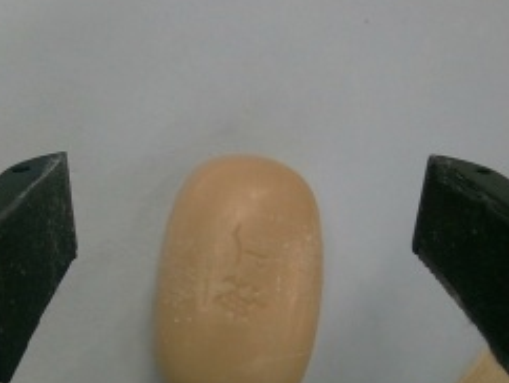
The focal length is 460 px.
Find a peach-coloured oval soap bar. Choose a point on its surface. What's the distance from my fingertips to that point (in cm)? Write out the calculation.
Where the fingertips would meet: at (237, 171), depth ≈ 10.8 cm
Peach-coloured oval soap bar: at (240, 287), depth ≈ 14.9 cm
Ahead = object depth - fingertip depth = 14.9 - 10.8 = 4.1 cm
Right of the fingertips ≈ 0.3 cm
Down from the fingertips ≈ 3.6 cm
Total distance = √(ahead² + right² + down²) = √(4.1² + 0.3² + 3.6²) = 5.5 cm
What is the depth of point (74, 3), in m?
0.21
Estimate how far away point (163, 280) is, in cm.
15.6
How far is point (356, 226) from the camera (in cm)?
18.9
